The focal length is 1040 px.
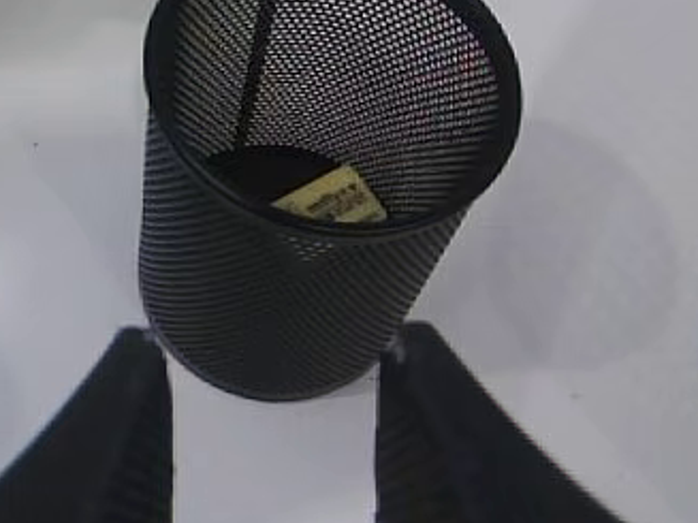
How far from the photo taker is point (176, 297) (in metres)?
0.26

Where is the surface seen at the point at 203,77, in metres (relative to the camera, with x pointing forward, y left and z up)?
(0.268, 0.038, 0.048)

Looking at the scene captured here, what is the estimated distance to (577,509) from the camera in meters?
0.08

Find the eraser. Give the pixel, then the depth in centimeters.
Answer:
(336, 197), 30.8 centimeters

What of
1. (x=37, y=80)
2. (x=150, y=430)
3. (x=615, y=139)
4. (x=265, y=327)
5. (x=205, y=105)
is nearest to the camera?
(x=150, y=430)

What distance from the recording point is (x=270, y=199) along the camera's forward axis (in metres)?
0.32

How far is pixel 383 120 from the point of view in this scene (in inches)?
11.47

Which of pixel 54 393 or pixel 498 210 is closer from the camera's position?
pixel 54 393

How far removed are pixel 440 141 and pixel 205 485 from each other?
108mm

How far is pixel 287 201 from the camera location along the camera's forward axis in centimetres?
30.9

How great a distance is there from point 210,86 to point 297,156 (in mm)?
51

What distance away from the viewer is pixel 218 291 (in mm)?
242

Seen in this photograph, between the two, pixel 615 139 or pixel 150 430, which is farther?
pixel 615 139

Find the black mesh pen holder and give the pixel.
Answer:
[321, 156]

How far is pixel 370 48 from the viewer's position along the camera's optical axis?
0.27 m

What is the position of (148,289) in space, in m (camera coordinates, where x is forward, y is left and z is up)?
(0.285, 0.054, -0.008)

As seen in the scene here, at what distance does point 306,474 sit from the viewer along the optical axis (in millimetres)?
288

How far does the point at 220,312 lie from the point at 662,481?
138 mm

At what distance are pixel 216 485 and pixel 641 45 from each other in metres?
0.22
